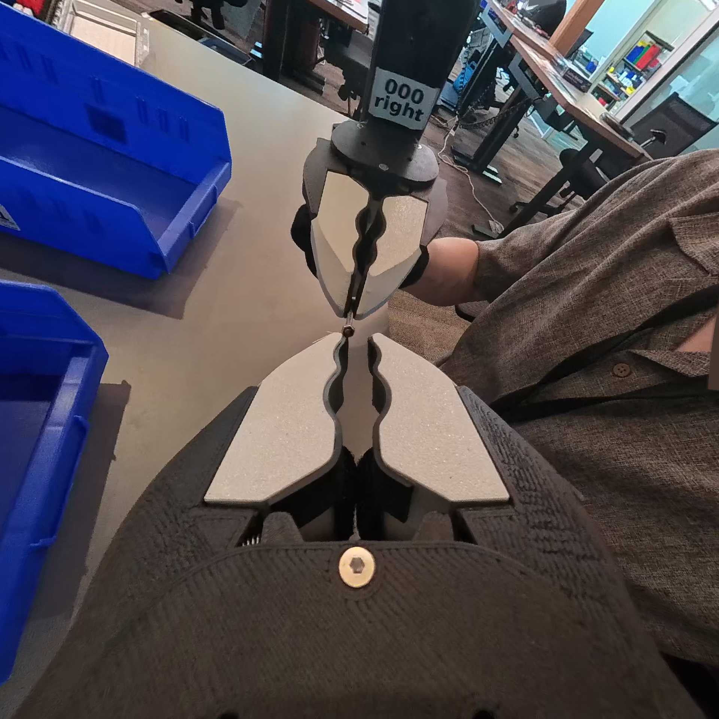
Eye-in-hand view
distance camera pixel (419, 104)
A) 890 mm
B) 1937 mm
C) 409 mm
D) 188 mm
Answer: D
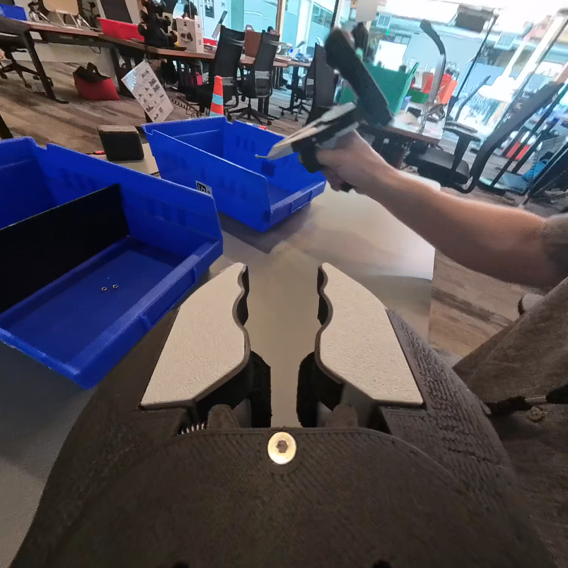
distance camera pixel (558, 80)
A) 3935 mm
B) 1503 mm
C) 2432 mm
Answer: A
